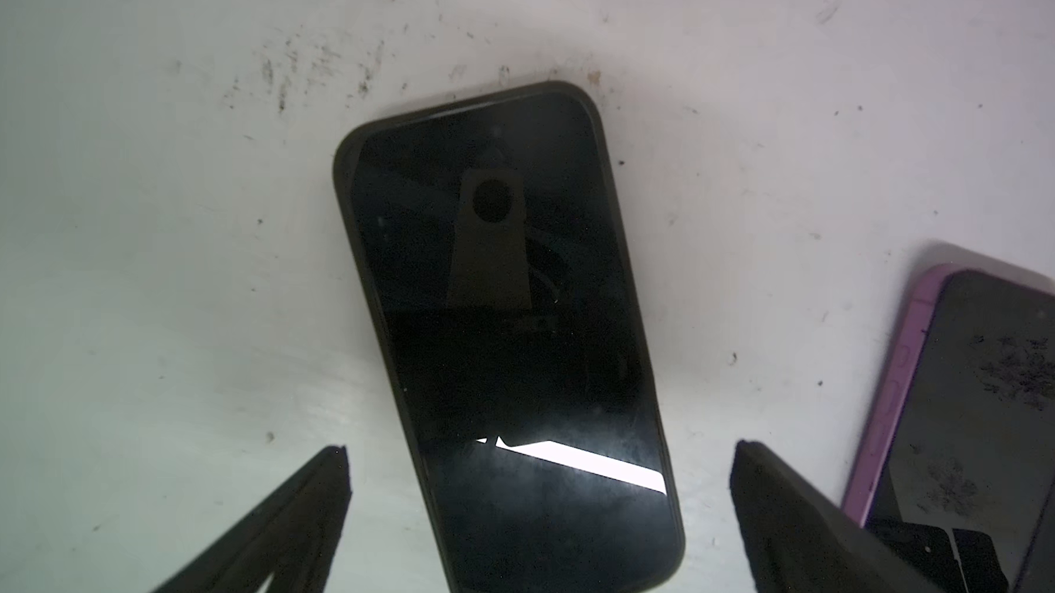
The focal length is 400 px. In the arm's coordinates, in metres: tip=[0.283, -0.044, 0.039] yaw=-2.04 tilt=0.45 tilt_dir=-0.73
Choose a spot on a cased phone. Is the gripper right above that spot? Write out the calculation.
Cased phone: at (506, 334)
Spot straight below the gripper: (535, 419)
Gap right in the image ~ -0.009 m
Gap up in the image ~ 0.025 m
Image right, in the arm's axes = (cos(yaw), sin(yaw)) = (cos(-2.04), sin(-2.04)) = (-0.452, -0.892)
Image up, in the arm's axes = (-sin(yaw), cos(yaw)) = (0.892, -0.452)
Move = gap right * image right + gap up * image up = -0.009 * (-0.452, -0.892) + 0.025 * (0.892, -0.452) = (0.026, -0.003) m
Target = tip + move = (0.283, -0.044) + (0.026, -0.003) = (0.309, -0.047) m
Distance to move = sqrt(0.026**2 + (-0.003)**2) = 0.026 m
Lined up (within 0.02 m)? 0.026 >= 0.02, so no
